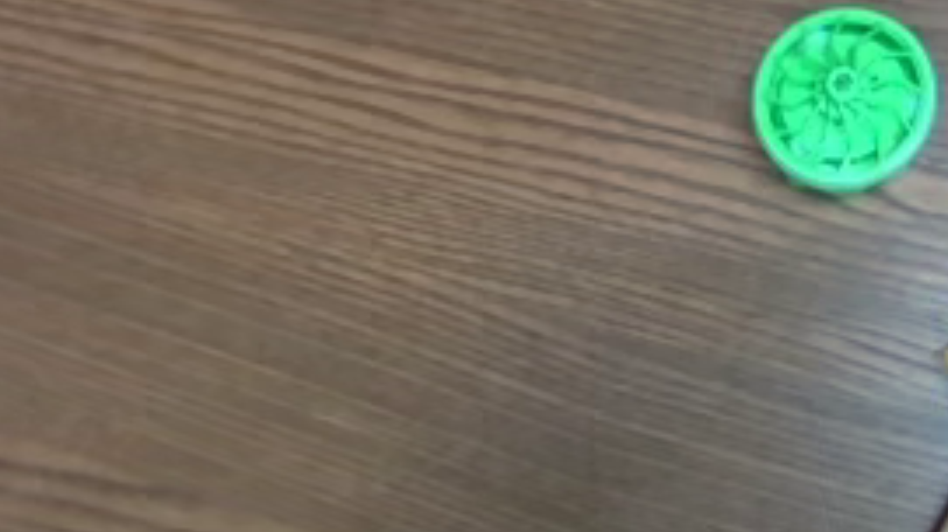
Hooking the round green toy and towing it rightward across the picture would take it which way, away from the centre or toward the centre?

away from the centre

Taking min over x of the image's centre point and the round green toy, which would be picked, the centre or the object?

the centre

